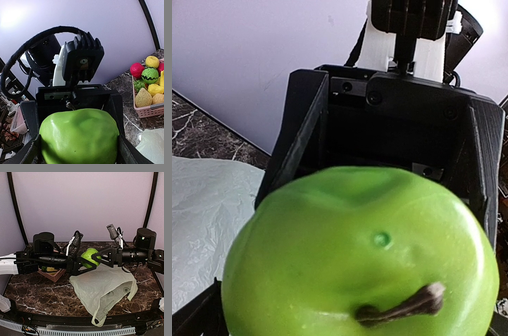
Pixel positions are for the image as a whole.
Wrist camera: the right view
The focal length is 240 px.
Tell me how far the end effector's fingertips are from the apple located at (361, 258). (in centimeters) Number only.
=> 6.2
